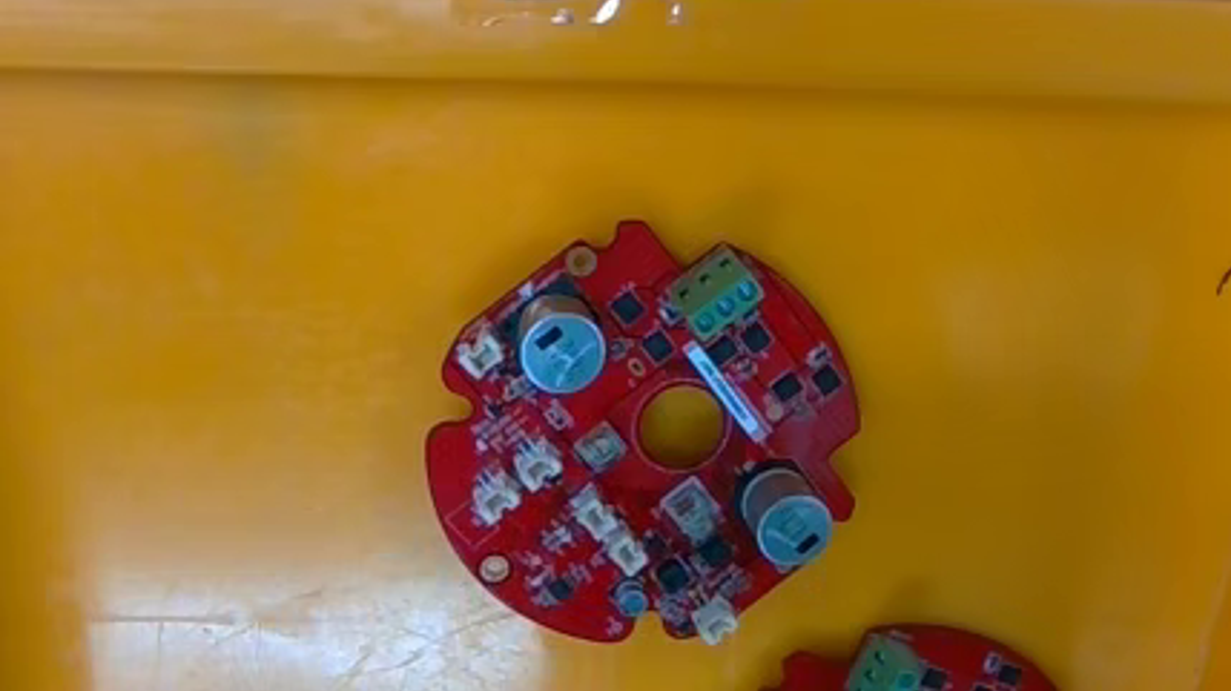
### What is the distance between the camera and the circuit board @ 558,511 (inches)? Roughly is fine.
I'd estimate 9in.

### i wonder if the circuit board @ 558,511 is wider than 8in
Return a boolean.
False

